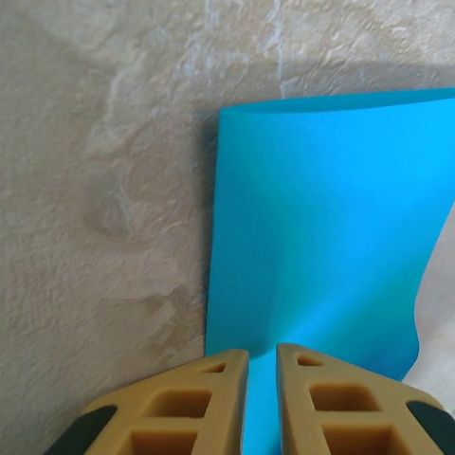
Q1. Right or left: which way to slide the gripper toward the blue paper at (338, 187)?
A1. The answer is right.

